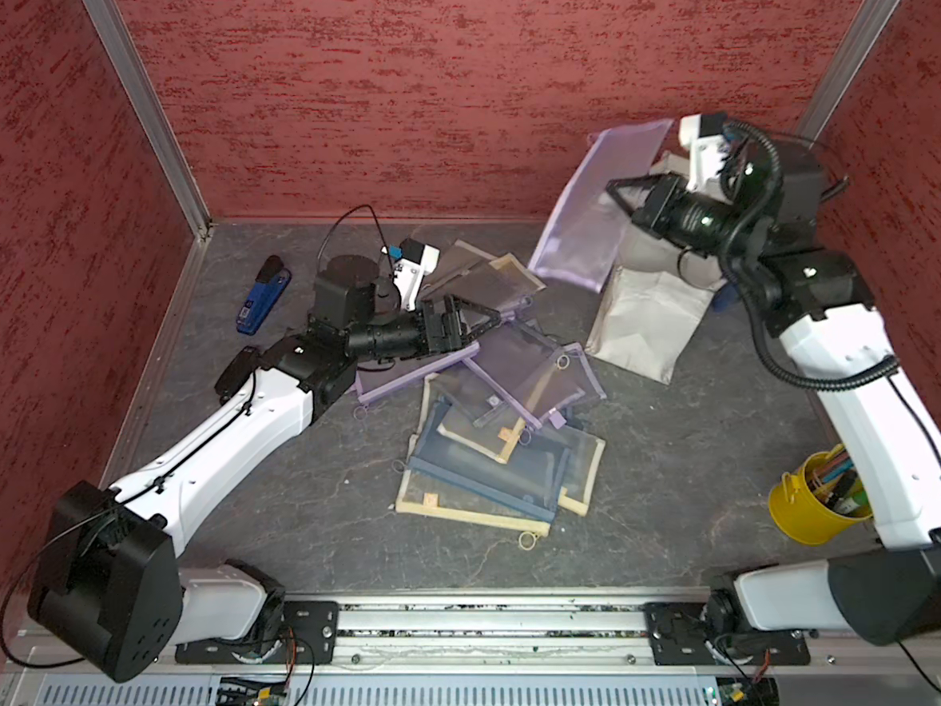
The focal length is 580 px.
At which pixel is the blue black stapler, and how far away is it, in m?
(272, 275), 1.081 m
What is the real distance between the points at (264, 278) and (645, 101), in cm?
77.0
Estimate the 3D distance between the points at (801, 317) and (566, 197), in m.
0.332
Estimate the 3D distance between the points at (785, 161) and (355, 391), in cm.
71.3
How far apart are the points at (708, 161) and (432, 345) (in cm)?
36.5
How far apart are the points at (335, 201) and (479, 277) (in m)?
0.363
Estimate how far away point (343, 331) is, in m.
0.608
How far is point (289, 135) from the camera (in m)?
1.093
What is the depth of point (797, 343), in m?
0.493
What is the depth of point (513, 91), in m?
1.014
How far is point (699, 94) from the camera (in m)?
1.024
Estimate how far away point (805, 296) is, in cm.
49.1
